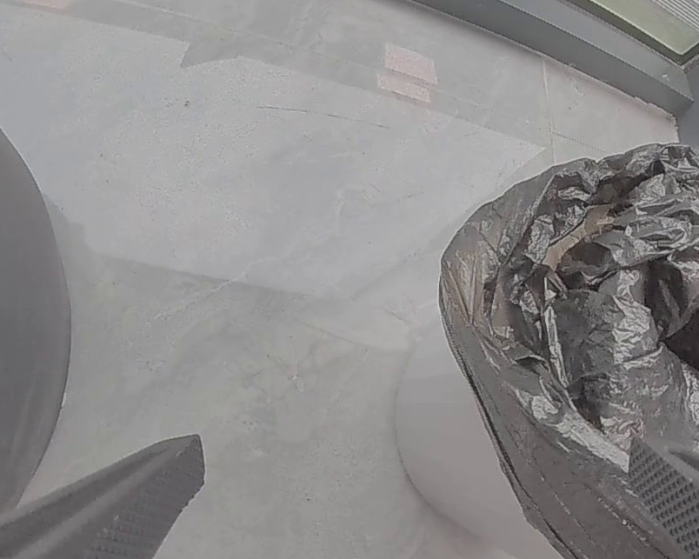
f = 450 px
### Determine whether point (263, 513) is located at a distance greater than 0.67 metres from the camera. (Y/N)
N

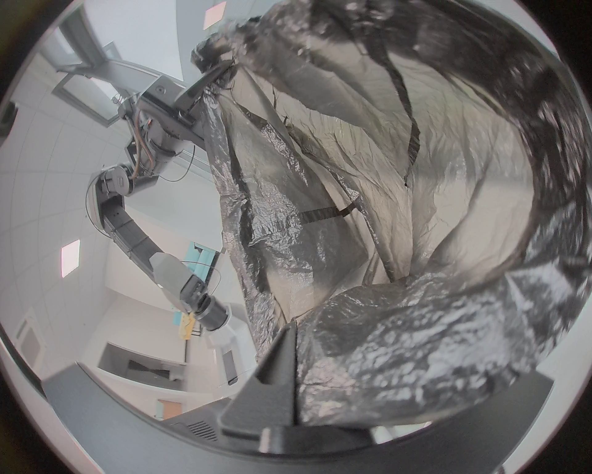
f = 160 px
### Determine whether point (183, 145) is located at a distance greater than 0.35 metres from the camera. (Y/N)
N

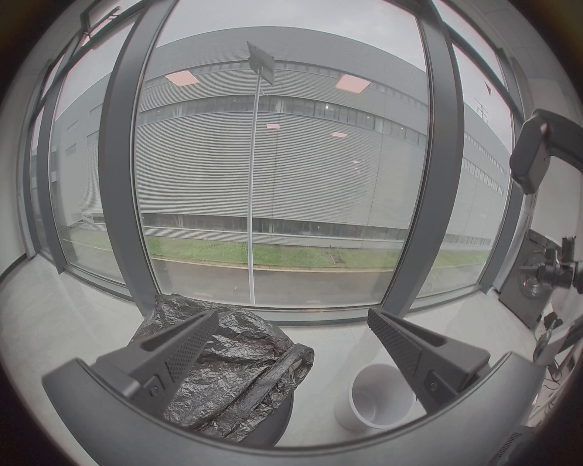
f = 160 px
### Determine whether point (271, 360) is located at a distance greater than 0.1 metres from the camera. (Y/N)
Y

